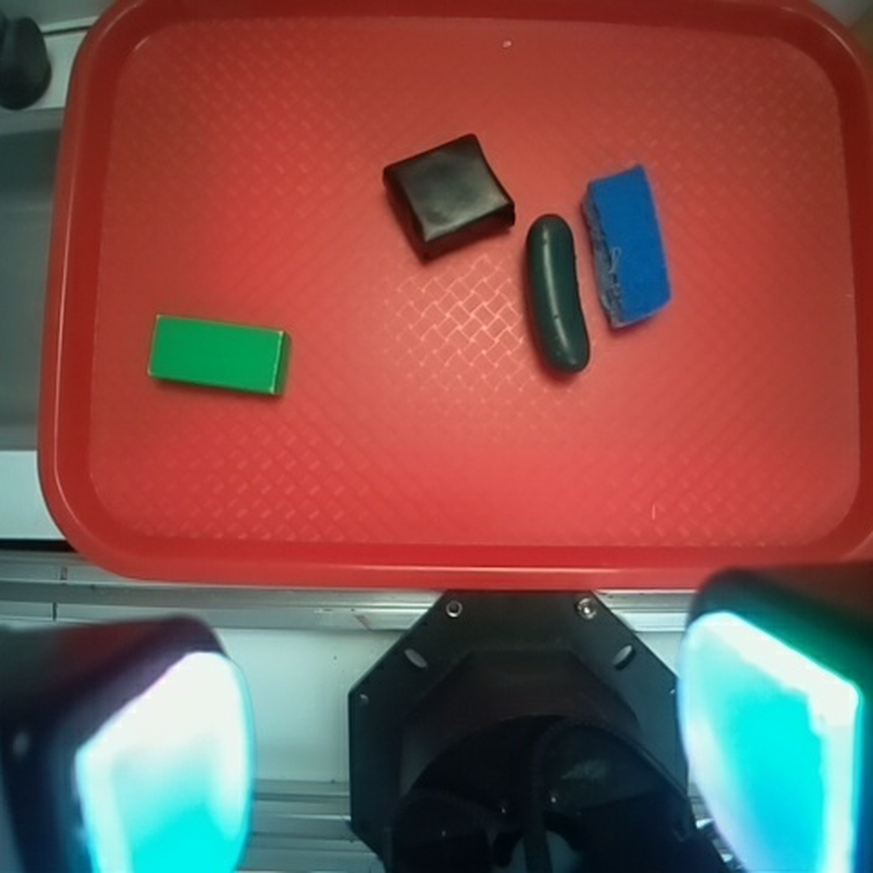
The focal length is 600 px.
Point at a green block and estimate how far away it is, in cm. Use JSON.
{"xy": [222, 355], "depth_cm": 26.4}
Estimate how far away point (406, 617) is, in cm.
27.4
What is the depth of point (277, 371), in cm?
26.5
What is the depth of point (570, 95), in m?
0.285
